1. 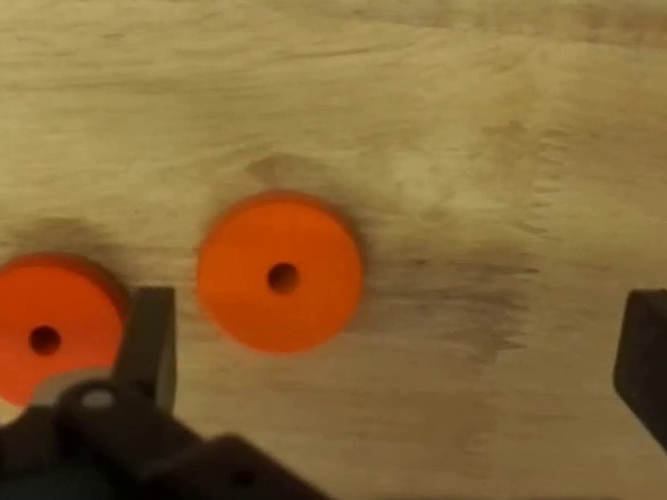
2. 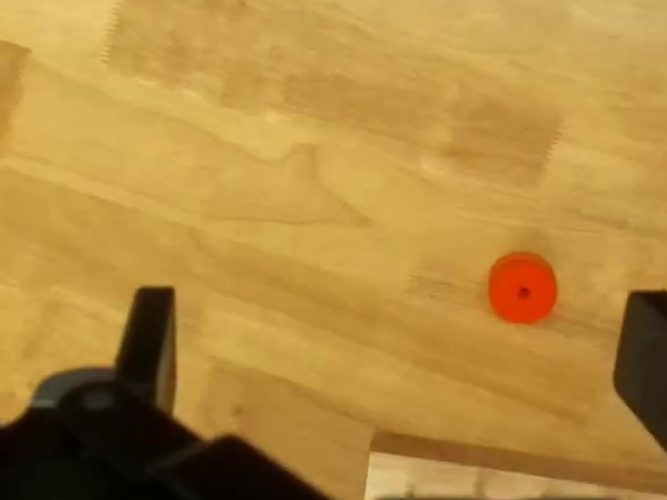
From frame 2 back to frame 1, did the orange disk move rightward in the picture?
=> no
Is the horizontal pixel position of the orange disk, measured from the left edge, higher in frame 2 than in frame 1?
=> yes
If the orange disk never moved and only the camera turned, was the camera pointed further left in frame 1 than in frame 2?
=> no
